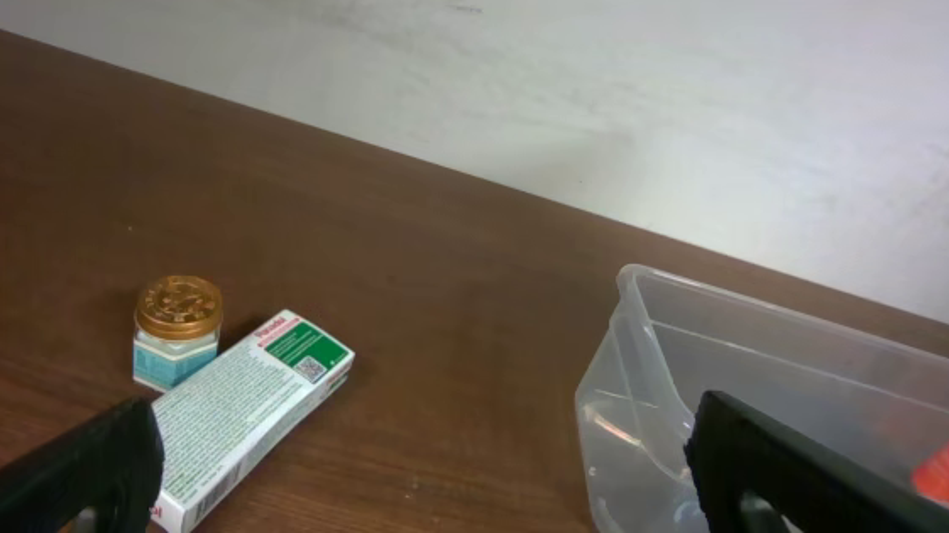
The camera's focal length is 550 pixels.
Vertical direction in the photo, the gold lid to the box seen at (229,413): down.
Decreasing the gripper's distance from the gold lid requires a lateral move to the left.
Direction to move the gripper sideways, toward the box seen at (229,413): left.
